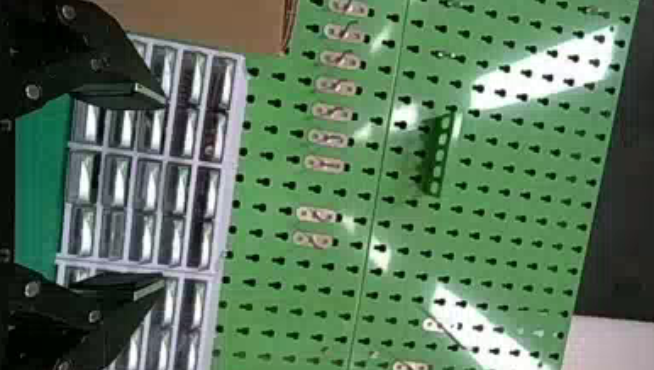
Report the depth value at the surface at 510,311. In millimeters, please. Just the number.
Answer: 796
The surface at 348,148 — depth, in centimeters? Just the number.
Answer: 72.0
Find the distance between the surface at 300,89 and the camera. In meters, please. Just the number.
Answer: 0.704
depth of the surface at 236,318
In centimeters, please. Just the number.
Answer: 71.5
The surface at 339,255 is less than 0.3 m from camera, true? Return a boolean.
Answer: false
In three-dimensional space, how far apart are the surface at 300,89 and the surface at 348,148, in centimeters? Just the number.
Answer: 14.6
